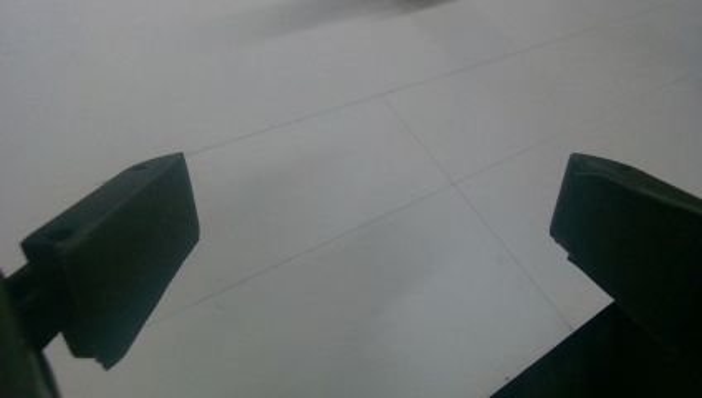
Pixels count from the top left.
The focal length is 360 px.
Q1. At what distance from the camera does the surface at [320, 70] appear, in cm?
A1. Somewhere near 28.7 centimeters.

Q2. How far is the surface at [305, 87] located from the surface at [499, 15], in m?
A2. I'd say 0.231 meters.

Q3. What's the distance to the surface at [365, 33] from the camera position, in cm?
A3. 32.1 centimeters from the camera.

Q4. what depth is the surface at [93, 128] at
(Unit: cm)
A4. Depth: 22.8 centimeters.

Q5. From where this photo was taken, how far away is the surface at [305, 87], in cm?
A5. I'd say 27.5 centimeters.

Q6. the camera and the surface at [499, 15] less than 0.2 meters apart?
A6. No.

